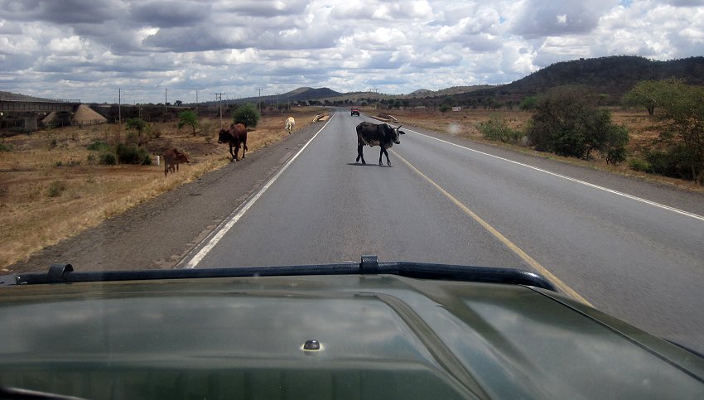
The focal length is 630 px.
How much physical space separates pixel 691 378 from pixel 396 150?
91.1 feet

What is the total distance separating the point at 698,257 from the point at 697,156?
58.4 ft

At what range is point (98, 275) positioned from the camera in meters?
4.34

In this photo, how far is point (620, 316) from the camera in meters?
6.30

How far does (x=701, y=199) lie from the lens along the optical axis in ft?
53.7

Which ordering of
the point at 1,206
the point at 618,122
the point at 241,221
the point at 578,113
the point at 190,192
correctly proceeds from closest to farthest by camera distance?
the point at 241,221 → the point at 190,192 → the point at 1,206 → the point at 578,113 → the point at 618,122

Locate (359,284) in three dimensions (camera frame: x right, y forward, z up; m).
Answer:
(0.05, 4.12, -0.55)

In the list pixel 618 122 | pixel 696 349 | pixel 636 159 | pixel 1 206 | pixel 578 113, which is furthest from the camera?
pixel 618 122

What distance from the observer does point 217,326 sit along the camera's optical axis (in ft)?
9.01

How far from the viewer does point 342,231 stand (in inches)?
418

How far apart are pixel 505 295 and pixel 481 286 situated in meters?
0.34

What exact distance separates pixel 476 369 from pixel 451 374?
226 millimetres

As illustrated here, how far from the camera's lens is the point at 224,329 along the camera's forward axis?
2701 mm

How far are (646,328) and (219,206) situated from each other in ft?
31.6

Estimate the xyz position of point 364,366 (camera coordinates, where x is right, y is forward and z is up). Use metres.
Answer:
(0.04, 2.28, -0.60)

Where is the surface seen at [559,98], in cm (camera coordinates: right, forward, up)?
(1289, 3922, 628)

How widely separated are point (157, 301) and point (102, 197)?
20.3 meters

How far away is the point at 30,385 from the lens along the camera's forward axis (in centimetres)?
207

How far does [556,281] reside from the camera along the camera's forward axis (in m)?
7.58

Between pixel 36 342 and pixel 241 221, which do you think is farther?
pixel 241 221

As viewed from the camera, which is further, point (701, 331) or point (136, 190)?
point (136, 190)

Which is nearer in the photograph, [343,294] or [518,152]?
[343,294]

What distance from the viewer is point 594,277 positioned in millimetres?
7895
